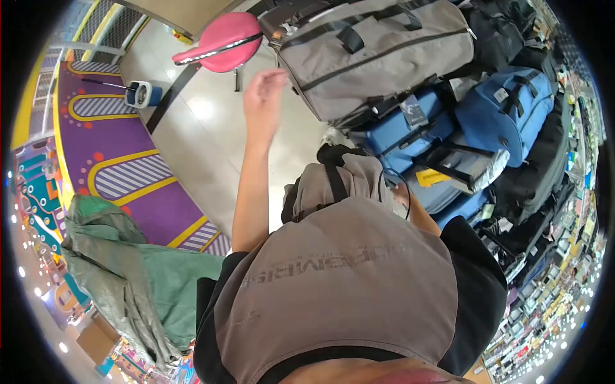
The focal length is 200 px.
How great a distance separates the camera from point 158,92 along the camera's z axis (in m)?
1.368

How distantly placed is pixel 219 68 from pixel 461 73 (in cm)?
116.3

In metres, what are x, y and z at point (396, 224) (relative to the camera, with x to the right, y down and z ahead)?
(0.134, 0.053, 0.283)

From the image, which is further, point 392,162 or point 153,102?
point 153,102

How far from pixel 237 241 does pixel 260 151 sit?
0.586ft

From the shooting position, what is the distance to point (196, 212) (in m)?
1.665

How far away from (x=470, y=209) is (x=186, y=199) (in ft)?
7.094

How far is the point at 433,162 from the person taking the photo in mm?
754

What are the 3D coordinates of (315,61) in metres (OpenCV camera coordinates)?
(0.013, -0.280, 0.361)

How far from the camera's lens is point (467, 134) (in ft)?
2.253

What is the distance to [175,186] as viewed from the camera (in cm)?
142.0

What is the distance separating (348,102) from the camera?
46.5 cm

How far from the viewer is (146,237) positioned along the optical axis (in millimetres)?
913

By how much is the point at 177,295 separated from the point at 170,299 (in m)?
0.068

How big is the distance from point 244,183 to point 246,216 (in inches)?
2.43

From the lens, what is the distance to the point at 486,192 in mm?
811

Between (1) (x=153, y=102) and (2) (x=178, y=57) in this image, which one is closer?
(2) (x=178, y=57)

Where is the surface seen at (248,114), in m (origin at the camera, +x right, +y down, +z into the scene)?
(-0.100, -0.123, 0.291)

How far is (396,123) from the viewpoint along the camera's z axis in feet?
2.434

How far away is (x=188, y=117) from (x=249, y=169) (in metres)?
1.585
